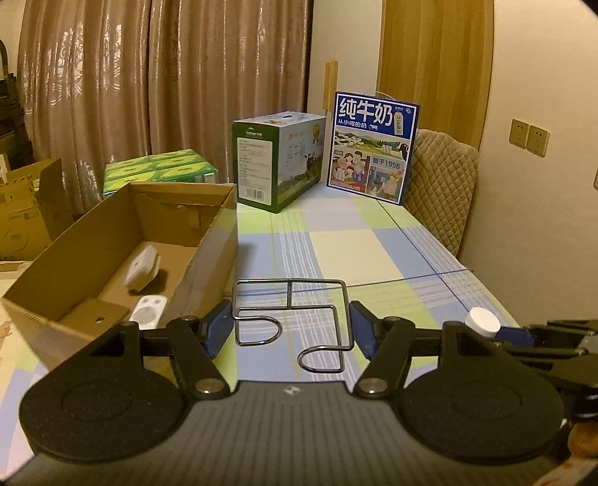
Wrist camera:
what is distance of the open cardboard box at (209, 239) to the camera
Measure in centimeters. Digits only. 31.9
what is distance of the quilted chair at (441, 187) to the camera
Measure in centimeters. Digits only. 85.1
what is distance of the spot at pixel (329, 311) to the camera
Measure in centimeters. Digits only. 39.5
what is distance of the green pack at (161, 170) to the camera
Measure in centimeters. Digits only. 59.1
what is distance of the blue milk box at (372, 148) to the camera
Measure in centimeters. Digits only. 69.4
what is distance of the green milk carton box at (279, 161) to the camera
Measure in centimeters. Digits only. 58.5
